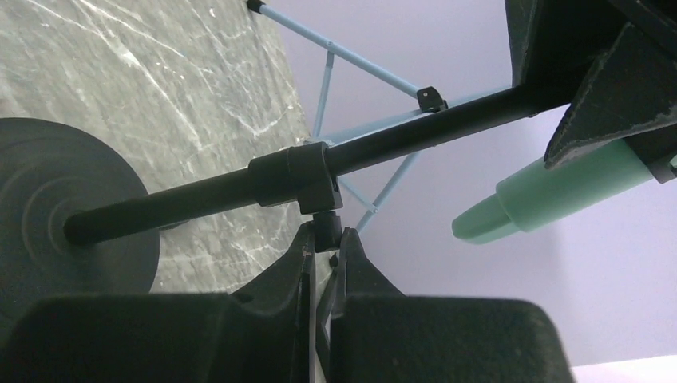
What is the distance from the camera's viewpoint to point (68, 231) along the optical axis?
155mm

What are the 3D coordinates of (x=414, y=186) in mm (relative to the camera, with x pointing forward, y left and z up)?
(706, -142, 7)

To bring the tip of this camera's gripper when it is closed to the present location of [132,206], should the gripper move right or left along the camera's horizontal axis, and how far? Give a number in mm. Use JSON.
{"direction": "left", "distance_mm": 86}

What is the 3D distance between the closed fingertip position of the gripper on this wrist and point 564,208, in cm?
11.5

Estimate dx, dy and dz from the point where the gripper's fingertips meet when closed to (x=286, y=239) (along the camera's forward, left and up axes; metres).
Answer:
(0.307, 0.071, -0.047)

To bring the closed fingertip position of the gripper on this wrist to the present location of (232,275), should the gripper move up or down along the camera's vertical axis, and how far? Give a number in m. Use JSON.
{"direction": "down", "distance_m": 0.060}

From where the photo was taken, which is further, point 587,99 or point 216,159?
point 216,159

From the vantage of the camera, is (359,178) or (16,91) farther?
(359,178)

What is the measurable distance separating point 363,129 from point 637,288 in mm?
618

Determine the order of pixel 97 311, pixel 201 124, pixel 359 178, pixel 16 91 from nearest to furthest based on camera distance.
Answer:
1. pixel 97 311
2. pixel 16 91
3. pixel 201 124
4. pixel 359 178

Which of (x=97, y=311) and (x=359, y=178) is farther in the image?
(x=359, y=178)

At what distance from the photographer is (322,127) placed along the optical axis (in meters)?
0.699

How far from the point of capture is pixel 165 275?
23.7 centimetres

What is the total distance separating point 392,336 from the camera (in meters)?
0.031

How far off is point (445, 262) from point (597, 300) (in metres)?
0.297

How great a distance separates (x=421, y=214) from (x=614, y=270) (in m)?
0.371

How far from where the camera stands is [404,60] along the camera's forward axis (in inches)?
25.50

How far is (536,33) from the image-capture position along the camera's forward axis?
4.07 inches

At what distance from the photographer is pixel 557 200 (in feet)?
0.545

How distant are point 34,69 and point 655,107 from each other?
0.259m

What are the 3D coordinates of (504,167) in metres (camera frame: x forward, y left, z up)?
(0.644, -0.299, 0.042)

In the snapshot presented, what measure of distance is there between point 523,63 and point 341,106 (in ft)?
1.915

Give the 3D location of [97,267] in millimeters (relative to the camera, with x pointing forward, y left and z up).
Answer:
(165, 119, -37)

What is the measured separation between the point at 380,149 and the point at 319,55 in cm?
58.6

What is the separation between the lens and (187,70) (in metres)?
0.323

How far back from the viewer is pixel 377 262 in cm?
76.0

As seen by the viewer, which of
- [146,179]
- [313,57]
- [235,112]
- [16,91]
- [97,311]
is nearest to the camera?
[97,311]
